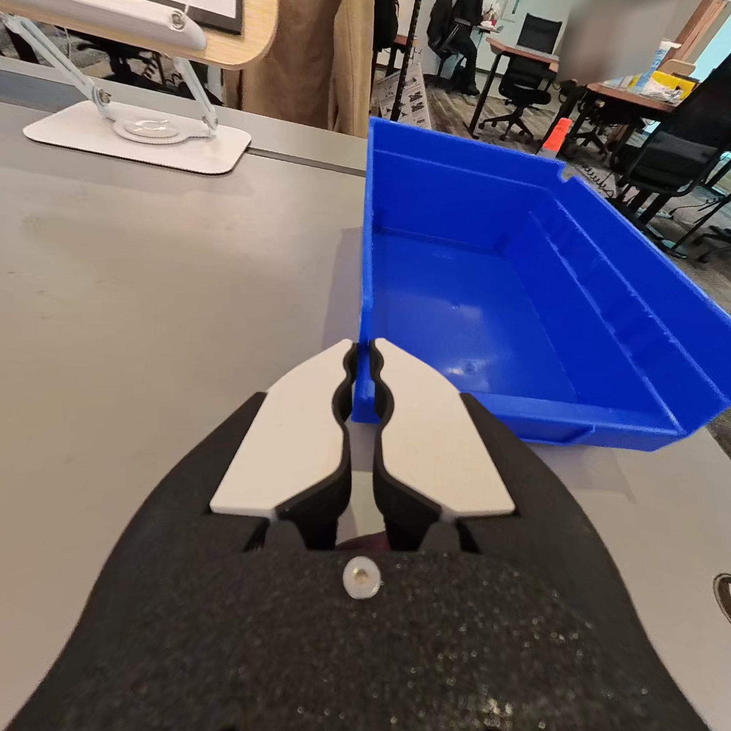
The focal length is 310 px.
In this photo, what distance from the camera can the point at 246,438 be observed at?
0.08m

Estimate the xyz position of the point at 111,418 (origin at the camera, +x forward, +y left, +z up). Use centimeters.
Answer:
(17.8, 14.8, -3.1)

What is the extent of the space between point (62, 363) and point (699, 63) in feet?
24.68

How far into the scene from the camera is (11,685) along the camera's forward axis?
4.43 inches

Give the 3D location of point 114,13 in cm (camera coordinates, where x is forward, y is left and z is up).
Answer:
(25.4, 20.8, 29.2)

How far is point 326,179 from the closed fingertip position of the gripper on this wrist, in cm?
38.9

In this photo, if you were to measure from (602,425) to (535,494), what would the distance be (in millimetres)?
135

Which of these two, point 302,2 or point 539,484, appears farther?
point 302,2

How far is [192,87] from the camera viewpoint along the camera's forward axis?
1.138 ft

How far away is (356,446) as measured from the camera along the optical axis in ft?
0.64

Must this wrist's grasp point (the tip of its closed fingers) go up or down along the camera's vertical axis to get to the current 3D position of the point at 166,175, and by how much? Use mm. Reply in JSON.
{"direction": "up", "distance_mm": 212}

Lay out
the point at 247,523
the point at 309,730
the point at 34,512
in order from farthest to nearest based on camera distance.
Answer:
the point at 34,512 → the point at 247,523 → the point at 309,730

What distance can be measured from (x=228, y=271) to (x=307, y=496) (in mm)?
263

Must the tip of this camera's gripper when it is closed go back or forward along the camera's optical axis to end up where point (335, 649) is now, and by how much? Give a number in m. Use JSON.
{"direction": "back", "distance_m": 0.102}

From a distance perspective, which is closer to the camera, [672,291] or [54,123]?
[672,291]

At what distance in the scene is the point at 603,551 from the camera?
57 millimetres

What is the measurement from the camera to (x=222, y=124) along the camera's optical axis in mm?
486

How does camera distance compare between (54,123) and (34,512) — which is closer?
(34,512)

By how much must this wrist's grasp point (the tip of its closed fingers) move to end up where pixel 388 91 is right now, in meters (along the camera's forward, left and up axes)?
(1.736, -0.142, 1.670)

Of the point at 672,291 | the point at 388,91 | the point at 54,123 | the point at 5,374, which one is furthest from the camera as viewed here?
the point at 388,91

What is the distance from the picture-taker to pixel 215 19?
27.4cm

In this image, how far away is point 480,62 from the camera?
190.98 inches

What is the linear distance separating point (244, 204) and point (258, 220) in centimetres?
3.6

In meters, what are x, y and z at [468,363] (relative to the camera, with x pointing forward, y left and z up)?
(0.257, -0.086, 0.002)

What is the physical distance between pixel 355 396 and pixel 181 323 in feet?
0.53

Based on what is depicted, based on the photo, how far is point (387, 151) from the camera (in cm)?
30.6

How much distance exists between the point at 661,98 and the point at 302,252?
2849mm
